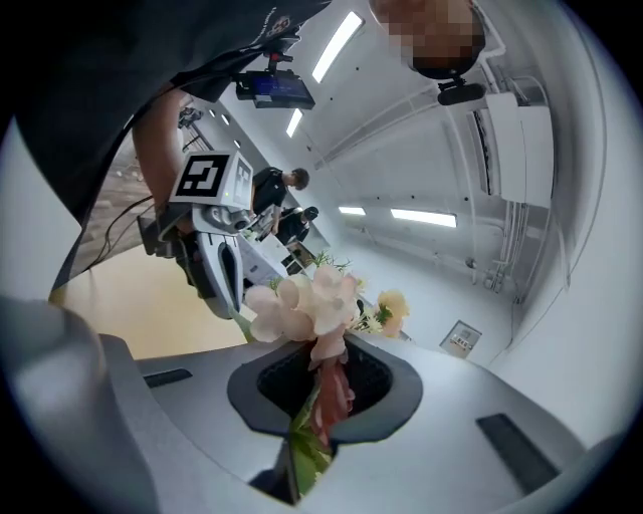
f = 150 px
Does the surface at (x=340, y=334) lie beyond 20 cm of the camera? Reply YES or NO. NO
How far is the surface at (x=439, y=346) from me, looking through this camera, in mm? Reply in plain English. The estimated depth of the surface at (x=439, y=346) from the camera is 1816 mm.
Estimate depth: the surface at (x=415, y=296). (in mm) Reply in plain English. From where the picture was taken, the surface at (x=415, y=296) is about 2655 mm away.
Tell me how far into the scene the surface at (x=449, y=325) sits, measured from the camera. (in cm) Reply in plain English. Along the camera's viewing axis, the surface at (x=449, y=325) is 193.0 cm out.
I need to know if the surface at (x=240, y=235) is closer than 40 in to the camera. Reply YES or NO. NO
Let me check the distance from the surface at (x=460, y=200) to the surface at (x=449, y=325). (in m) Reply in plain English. The segment joining the surface at (x=460, y=200) and the surface at (x=449, y=325) has a length of 1.966 m.
